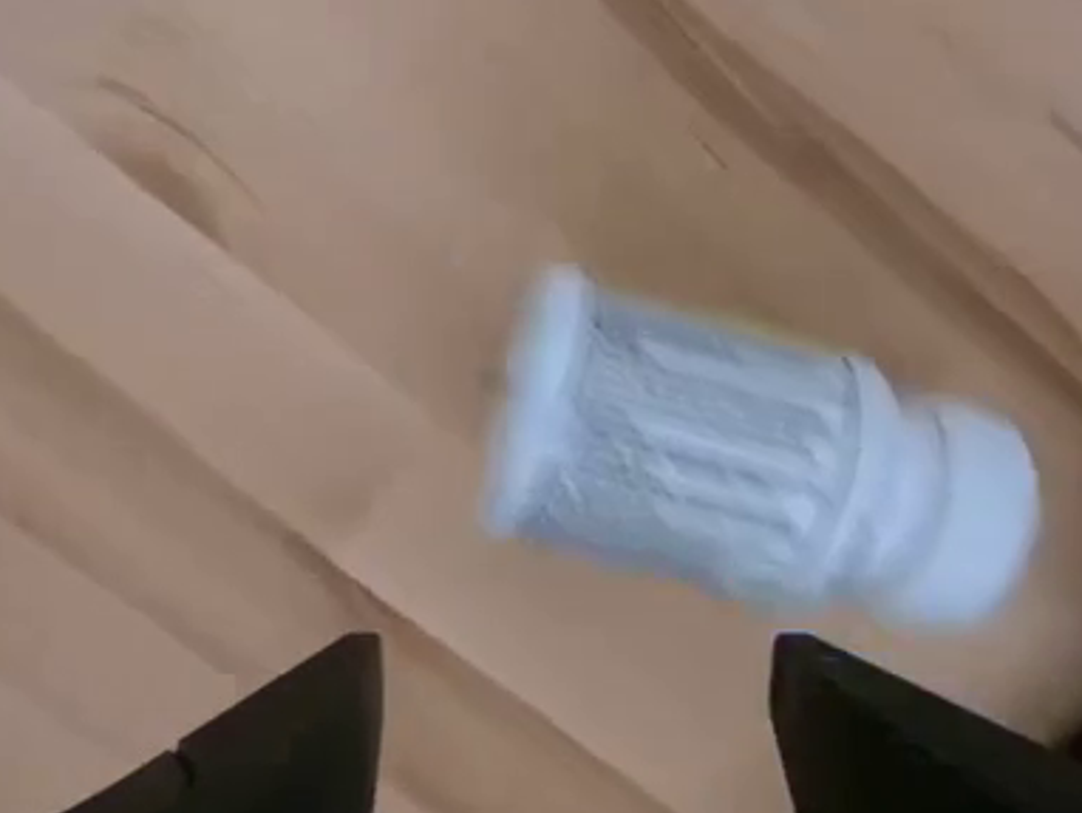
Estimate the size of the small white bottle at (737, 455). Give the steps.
True span ≈ 9.6 cm
Edge pixels: (509, 394), (1034, 535)
Apparent span = √((1034 − 509)² + (535 − 394)²) = 544 px
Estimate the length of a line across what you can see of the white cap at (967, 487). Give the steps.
True span ≈ 3.9 cm
Edge pixels: (940, 625), (983, 411)
Apparent span = √((983 − 940)² + (625 − 411)²) = 218 px
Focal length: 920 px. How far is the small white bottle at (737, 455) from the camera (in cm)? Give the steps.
Depth = focal length × true span ÷ apparent span = 920 × 9.6 ÷ 544 = 16.2 cm
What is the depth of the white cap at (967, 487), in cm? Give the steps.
Depth = focal length × true span ÷ apparent span = 920 × 3.9 ÷ 218 = 16.5 cm
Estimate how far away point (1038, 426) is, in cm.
19.3
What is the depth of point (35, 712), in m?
0.252
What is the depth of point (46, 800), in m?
0.264
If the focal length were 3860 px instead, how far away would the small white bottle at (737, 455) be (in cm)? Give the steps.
Depth = focal length × true span ÷ apparent span = 3860 × 9.6 ÷ 544 = 68.1 cm
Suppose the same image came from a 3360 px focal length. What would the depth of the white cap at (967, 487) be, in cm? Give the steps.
Depth = focal length × true span ÷ apparent span = 3360 × 3.9 ÷ 218 = 60.1 cm
